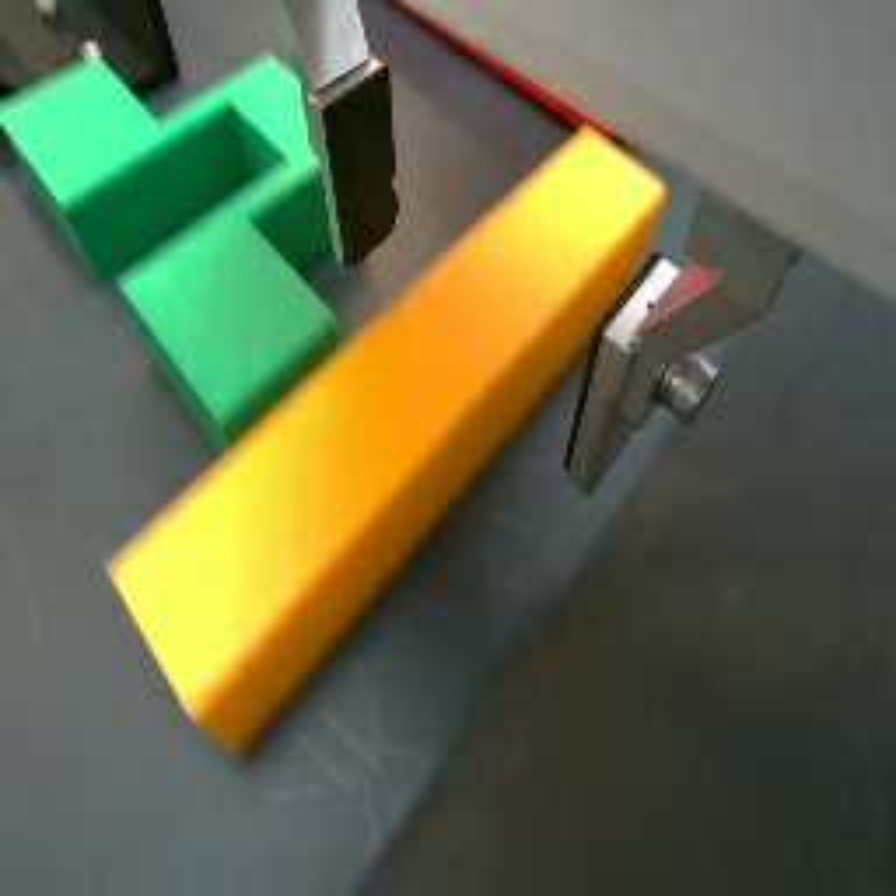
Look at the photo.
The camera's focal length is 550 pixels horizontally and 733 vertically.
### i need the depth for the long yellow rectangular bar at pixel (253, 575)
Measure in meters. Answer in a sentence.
The camera sees the long yellow rectangular bar at pixel (253, 575) at a depth of 0.133 m.

